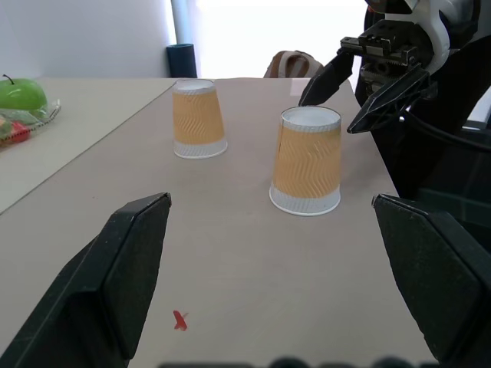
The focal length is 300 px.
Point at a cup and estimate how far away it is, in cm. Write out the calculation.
Location: (304, 189)
Endpoints: (304, 106), (304, 215)
Size in pixels = 215 − 106 = 109 px
True size ≈ 10.0 cm
Distance from the camera = focal length × true size / size in pixels = 300 × 10.0 / 109 = 27.5 cm
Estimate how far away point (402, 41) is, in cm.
25.3
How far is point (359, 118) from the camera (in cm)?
24.7
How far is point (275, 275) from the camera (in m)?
0.223
